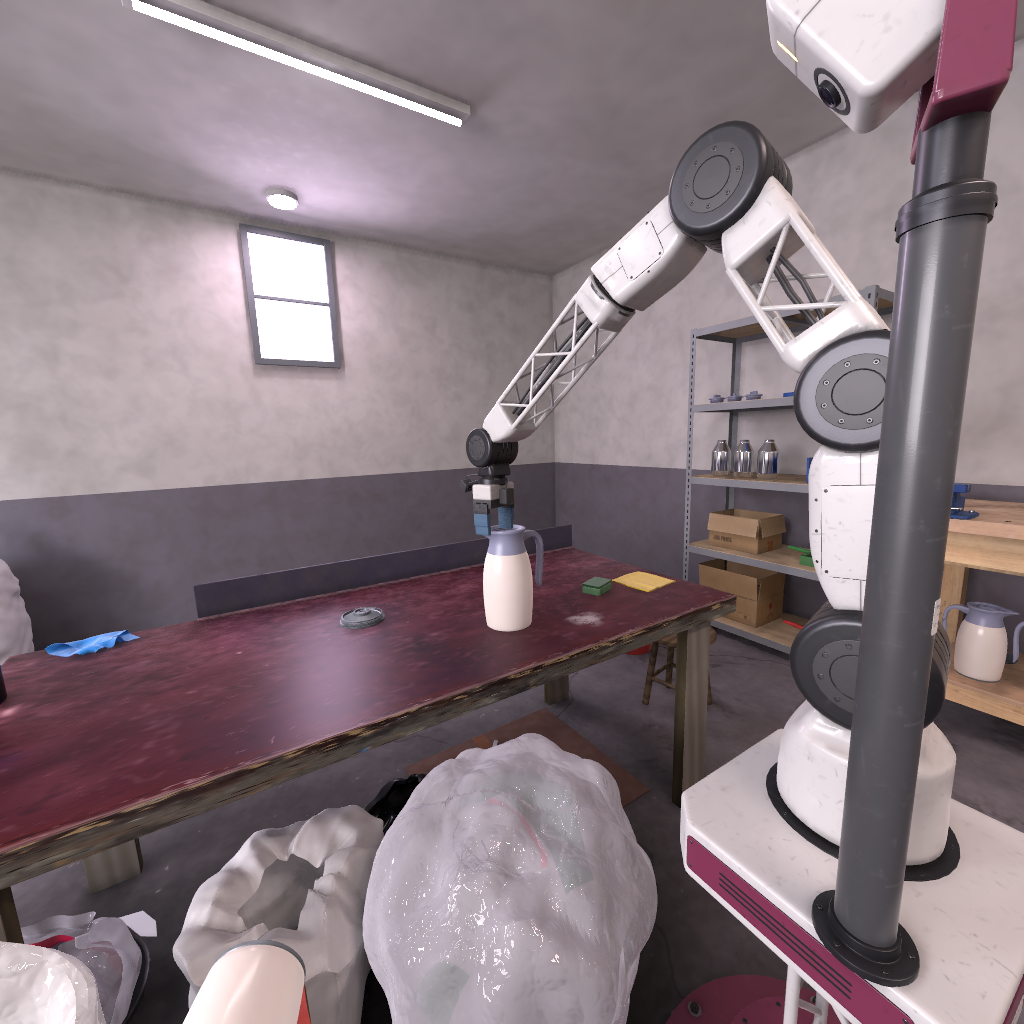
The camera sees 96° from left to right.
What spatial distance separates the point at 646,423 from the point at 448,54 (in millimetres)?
2473

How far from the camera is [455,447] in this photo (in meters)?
4.04

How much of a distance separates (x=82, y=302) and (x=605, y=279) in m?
3.37

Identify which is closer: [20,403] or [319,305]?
[20,403]

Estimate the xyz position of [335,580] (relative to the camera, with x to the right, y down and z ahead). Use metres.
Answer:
(-0.611, 0.237, 1.595)

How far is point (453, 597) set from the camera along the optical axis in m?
1.53

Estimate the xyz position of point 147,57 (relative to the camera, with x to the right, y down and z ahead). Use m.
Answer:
(-1.402, -1.748, 1.772)

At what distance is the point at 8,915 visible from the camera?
656 mm

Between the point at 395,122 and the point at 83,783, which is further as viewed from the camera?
the point at 395,122

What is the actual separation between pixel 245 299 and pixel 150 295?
0.51 metres

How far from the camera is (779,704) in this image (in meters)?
2.06

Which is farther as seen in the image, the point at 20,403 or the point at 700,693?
the point at 20,403

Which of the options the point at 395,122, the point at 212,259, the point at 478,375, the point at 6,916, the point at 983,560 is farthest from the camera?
the point at 478,375

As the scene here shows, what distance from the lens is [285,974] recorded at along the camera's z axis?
60.9 cm

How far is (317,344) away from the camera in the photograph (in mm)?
3345

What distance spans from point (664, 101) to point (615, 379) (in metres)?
1.90

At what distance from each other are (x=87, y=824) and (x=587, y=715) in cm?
172.1

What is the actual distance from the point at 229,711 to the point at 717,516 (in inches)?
102.28

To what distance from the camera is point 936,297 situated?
1.181ft

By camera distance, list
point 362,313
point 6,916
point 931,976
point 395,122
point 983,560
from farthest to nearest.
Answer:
point 362,313
point 395,122
point 983,560
point 6,916
point 931,976

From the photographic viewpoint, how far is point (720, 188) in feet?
1.97

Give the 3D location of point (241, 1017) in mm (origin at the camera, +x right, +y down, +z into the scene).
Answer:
(-321, 601, 547)

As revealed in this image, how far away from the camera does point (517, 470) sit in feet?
14.46
